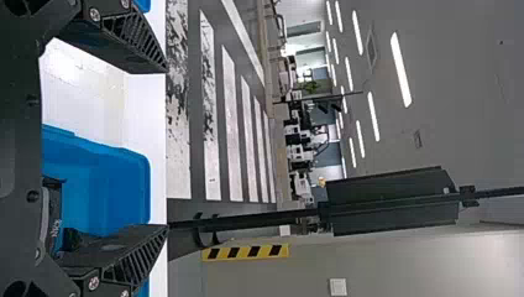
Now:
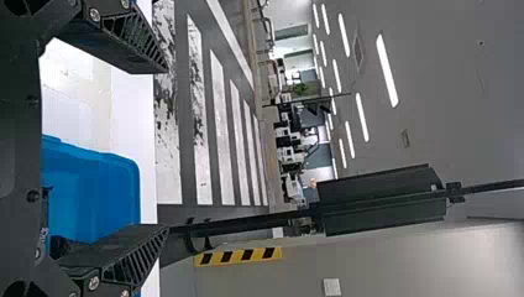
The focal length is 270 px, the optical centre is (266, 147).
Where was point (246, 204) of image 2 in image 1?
[254, 201]
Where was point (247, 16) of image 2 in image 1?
[260, 12]
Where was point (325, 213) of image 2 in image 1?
[334, 212]
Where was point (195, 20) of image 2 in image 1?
[208, 15]
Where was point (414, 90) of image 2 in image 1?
[428, 90]
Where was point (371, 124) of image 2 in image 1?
[382, 123]
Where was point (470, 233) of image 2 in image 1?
[482, 238]
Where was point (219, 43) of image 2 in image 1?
[231, 39]
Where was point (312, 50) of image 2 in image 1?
[324, 47]
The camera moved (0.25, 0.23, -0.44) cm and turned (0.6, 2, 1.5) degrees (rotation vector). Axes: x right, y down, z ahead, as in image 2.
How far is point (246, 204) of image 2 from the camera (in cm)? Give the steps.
Match in image 1: (254, 201)
Lens distortion: small
Without the rotation = (254, 201) rotated by (-0.6, -2, -1.5) degrees = (246, 204)
Shift in x = 246 - 246 = 0 px, too small to triangulate
Estimated depth ~ 452.4 cm
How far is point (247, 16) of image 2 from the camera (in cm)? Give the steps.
Match in image 1: (260, 12)
Lens distortion: small
Without the rotation = (260, 12) rotated by (-0.6, -2, -1.5) degrees = (247, 16)
Shift in x = 247 - 247 = 0 px, too small to triangulate
Estimated depth ~ 730.0 cm
